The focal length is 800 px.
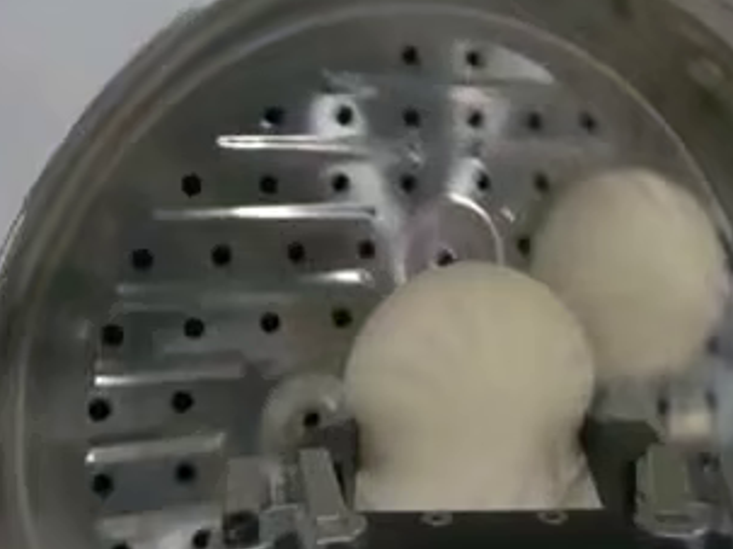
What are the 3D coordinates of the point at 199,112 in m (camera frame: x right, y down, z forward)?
(-0.053, -0.052, 0.260)

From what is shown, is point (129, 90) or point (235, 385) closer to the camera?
point (129, 90)

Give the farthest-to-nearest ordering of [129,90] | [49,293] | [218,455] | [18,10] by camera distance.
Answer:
[18,10]
[218,455]
[49,293]
[129,90]

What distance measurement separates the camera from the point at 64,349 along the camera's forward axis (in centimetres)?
24.8

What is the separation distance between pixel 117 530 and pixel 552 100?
213mm

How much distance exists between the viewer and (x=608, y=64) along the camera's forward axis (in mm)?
300

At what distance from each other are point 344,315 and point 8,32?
232mm

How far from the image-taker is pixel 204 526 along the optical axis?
0.27m

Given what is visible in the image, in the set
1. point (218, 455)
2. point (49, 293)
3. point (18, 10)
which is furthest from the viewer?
point (18, 10)

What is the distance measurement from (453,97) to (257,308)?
0.10 m

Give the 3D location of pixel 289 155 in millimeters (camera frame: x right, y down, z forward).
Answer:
(-25, -40, 271)

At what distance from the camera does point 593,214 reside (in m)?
0.28

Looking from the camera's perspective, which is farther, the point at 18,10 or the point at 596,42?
the point at 18,10

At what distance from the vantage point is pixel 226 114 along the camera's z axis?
0.866ft

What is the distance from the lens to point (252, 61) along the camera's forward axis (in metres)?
0.26

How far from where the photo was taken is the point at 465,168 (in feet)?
0.95

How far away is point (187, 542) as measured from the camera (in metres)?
0.27

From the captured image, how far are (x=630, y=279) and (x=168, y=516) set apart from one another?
0.17m

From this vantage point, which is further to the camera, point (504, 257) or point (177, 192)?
point (504, 257)

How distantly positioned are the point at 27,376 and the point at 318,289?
0.09m

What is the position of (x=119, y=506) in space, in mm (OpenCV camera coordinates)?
(-76, 72, 258)

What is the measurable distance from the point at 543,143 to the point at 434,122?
0.148ft

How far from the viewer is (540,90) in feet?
0.98
